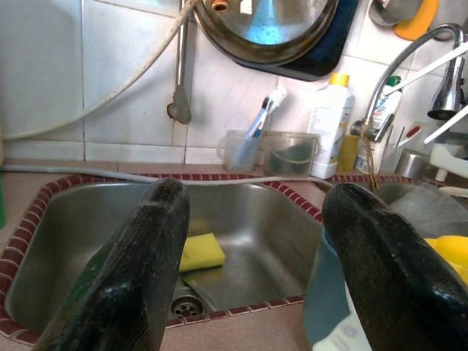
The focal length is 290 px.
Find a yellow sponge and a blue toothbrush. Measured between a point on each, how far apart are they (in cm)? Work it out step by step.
Yellow sponge: pixel (201, 251), depth ~ 55.6 cm
Blue toothbrush: pixel (257, 121), depth ~ 58.0 cm
Gap in the image plane ~ 27.4 cm
Depth gap = 58.0 - 55.6 = 2.4 cm
Straight-line distance = sqrt(gap in the image plane**2 + depth gap**2) = sqrt(27.4**2 + 2.4**2) = 27.5 cm
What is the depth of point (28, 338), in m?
0.205
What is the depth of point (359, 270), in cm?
7.8
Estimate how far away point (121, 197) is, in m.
0.506
